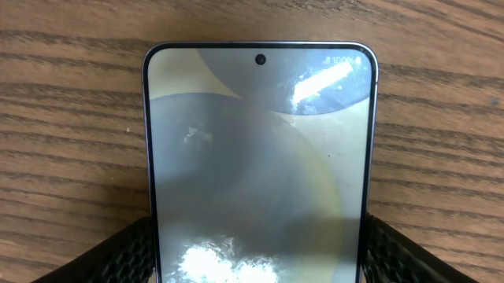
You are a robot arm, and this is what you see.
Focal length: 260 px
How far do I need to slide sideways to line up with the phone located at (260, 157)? right by 0.3 cm
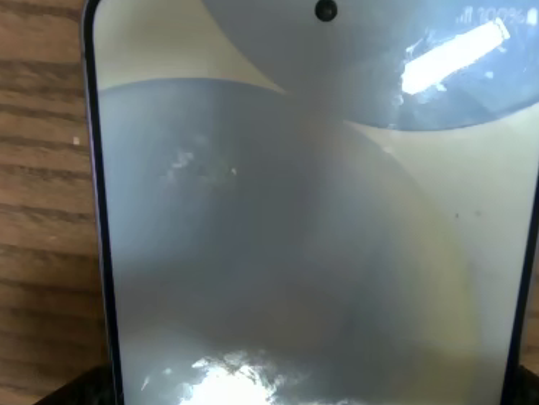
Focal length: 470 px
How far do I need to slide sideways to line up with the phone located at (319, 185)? right by 0.4 cm
